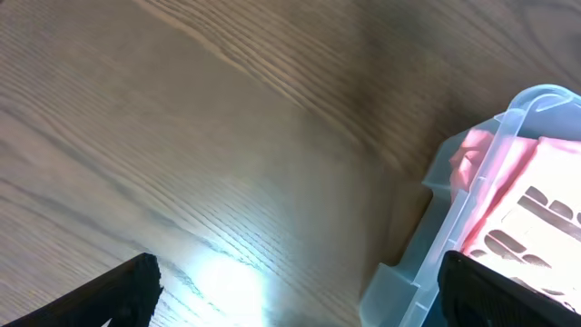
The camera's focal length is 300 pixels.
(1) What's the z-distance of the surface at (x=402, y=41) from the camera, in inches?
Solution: 13.8 inches
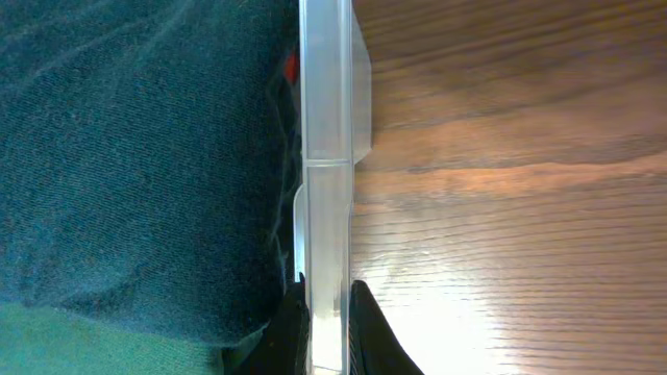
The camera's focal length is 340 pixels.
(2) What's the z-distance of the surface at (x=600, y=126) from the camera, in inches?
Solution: 6.7 inches
